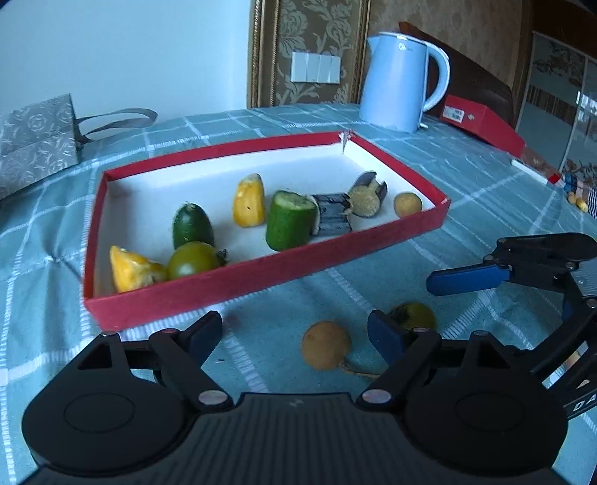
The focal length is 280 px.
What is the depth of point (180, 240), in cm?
18.1
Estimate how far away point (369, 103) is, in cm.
56.3
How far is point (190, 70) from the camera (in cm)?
56.3
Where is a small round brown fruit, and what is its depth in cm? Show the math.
Location: (326, 342)
Edges: (310, 366), (339, 324)
Size in the image = sqrt((339 - 310)**2 + (366 - 324)**2) = 51 px
Actual size ~ 2.7 cm
Depth = focal length * actual size / size in the image = 280 * 2.7 / 51 = 14.8 cm
